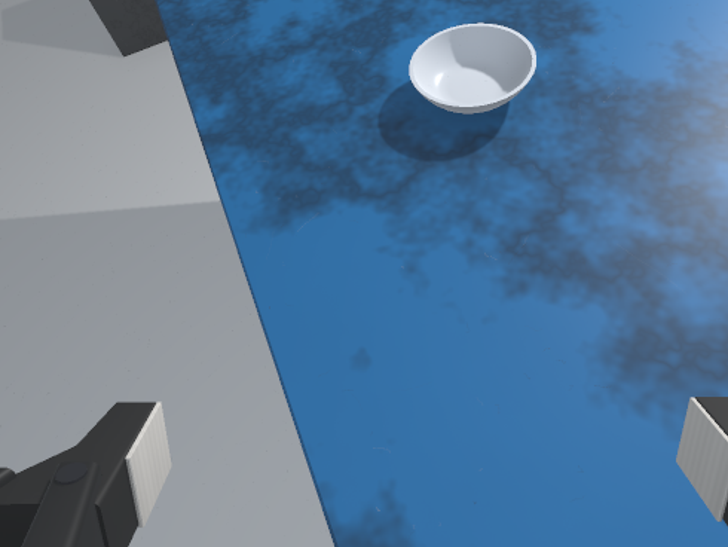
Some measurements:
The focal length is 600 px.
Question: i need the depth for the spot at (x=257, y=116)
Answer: Approximately 469 mm

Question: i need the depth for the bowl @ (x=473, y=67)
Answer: Approximately 450 mm

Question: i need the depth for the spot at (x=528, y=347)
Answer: Approximately 327 mm

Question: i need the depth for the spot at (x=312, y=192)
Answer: Approximately 416 mm

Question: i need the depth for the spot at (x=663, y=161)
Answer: Approximately 377 mm

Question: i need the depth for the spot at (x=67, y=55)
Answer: Approximately 2065 mm

